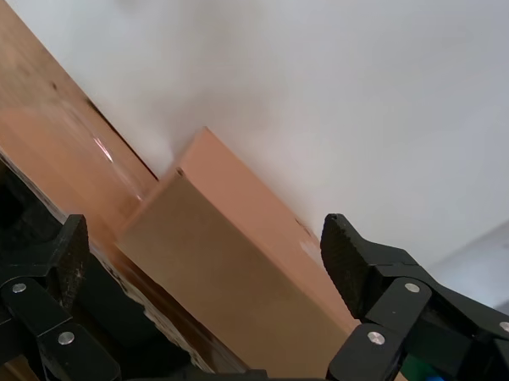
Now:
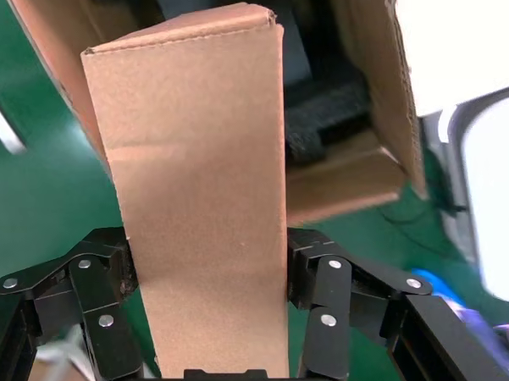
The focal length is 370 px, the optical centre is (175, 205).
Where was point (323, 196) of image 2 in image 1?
out of view
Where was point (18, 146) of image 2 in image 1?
out of view
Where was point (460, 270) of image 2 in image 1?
out of view
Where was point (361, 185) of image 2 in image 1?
out of view
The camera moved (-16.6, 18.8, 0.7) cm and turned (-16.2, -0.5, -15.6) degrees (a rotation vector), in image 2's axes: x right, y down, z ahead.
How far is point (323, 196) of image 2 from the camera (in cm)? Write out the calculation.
Same point in image 1: out of view, so can't triangulate
Depth ~ 42.9 cm
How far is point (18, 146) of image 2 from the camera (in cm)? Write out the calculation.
Same point in image 1: out of view, so can't triangulate
Depth ~ 68.7 cm
